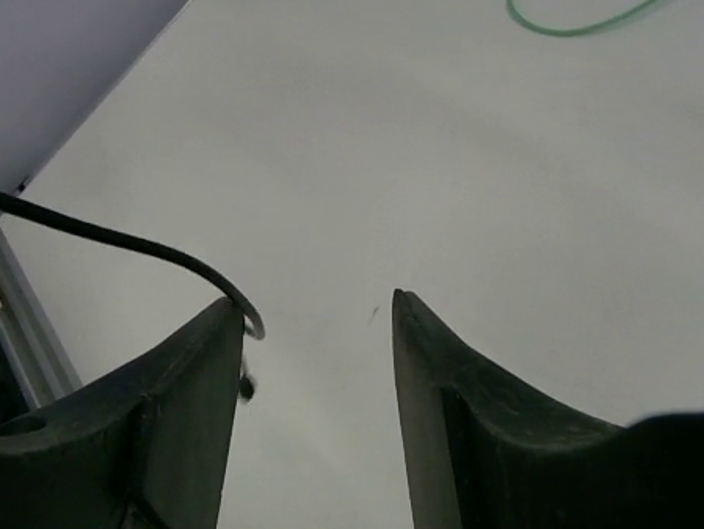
Euclidean the surface at x=635, y=0–the surface at x=607, y=99 - 8 cm.
Euclidean distance the surface at x=148, y=515 to the surface at x=518, y=267 - 30 cm.
the surface at x=518, y=267 camera range - 35 cm.
distant one of the surface at x=148, y=515, the surface at x=607, y=99 - The surface at x=607, y=99.
the surface at x=635, y=0 depth - 38 cm.
the surface at x=657, y=346 distance from viewpoint - 30 cm.
the surface at x=526, y=165-to-surface at x=422, y=68 depth gap - 7 cm.
estimated 3D distance, the surface at x=526, y=165 to the surface at x=657, y=346 - 13 cm.
